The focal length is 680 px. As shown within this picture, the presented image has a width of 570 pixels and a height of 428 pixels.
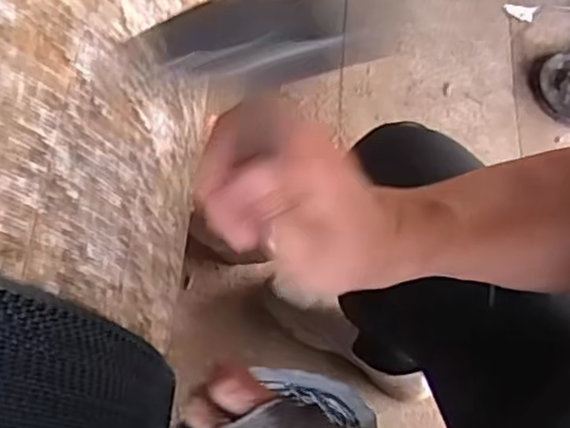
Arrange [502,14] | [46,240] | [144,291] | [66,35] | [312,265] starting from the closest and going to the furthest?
[312,265], [46,240], [66,35], [144,291], [502,14]

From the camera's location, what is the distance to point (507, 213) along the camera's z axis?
16.33 inches

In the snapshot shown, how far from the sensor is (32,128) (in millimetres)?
395

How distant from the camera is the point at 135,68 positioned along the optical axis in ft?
1.57

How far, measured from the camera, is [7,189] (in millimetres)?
374

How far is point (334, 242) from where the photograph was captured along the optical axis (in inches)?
13.53

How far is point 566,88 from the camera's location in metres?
1.14

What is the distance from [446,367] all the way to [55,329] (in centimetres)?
33.4

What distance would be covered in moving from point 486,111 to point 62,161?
86.6 cm

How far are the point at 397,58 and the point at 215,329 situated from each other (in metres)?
0.56

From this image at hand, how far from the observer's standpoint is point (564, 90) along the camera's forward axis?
1.14 m

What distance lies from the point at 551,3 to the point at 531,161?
3.010 ft

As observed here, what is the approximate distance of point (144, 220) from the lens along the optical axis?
1.574 feet

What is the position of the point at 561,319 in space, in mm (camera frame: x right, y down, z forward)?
(229, 87, 551)

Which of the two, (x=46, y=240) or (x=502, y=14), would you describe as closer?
(x=46, y=240)

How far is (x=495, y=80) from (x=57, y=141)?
0.91m

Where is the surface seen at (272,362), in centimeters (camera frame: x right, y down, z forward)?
(-1.7, 20.8, 96.1)

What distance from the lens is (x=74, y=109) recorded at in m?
0.42

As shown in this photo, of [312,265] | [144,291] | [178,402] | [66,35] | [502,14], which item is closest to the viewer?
[312,265]

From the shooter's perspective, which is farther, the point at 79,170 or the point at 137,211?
the point at 137,211

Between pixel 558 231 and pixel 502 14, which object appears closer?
pixel 558 231

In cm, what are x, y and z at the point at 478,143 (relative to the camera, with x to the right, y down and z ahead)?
(31.5, -11.4, 109.5)

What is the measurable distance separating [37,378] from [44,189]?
0.10 metres
